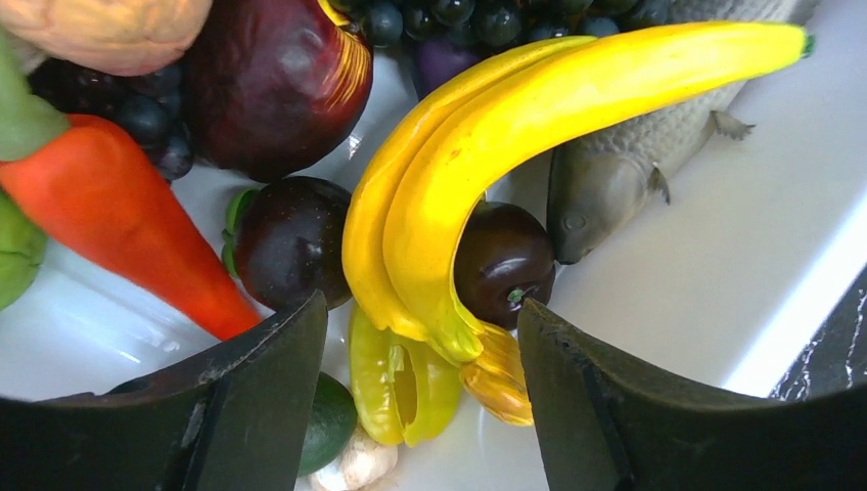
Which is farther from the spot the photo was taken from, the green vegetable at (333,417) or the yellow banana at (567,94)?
The green vegetable.
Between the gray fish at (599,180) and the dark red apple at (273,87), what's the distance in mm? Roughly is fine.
142 millimeters.
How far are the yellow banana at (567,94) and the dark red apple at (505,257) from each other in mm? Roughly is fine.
87 millimeters.
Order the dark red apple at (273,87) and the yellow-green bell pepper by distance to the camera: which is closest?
The dark red apple.
